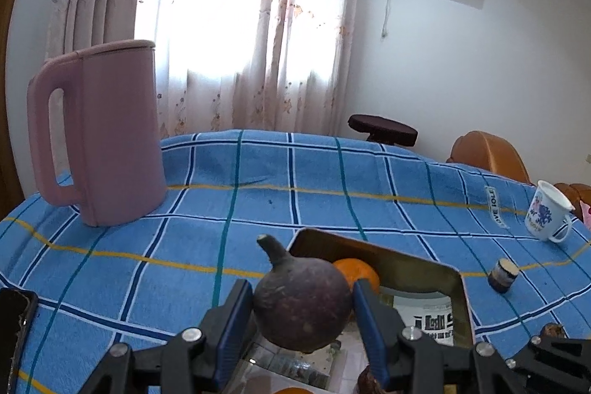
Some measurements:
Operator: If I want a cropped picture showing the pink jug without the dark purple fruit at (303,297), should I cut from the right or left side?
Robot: right
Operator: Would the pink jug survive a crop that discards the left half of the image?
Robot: no
